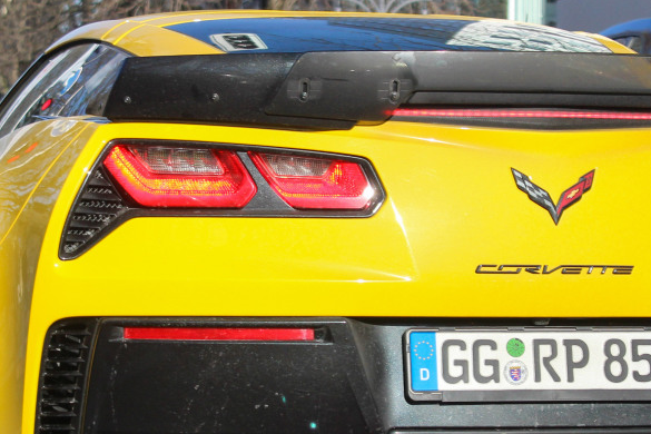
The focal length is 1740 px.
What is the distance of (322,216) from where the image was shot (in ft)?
11.0

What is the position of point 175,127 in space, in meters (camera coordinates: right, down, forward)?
(-0.29, -0.17, 3.38)

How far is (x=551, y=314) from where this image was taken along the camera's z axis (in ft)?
11.2

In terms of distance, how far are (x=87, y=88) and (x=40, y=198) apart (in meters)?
0.77

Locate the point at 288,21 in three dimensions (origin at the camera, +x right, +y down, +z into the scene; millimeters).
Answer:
(-94, -499, 4479)

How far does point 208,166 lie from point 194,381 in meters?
0.42

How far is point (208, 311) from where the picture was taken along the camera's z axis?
3307 millimetres

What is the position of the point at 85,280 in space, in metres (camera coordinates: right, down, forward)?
(-0.46, 0.12, 3.30)

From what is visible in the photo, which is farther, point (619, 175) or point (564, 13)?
point (564, 13)

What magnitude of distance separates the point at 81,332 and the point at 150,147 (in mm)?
381

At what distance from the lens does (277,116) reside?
11.2ft

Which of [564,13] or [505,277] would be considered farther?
[564,13]

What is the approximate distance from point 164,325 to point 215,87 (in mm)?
475

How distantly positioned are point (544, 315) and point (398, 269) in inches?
12.2

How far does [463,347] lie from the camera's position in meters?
3.38

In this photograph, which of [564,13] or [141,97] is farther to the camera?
[564,13]

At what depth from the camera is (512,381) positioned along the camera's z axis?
3392 mm

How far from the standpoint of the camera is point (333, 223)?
3.36 meters

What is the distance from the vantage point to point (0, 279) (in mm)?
3570

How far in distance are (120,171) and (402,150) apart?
1.81 ft

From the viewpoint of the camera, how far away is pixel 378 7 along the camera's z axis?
23357mm
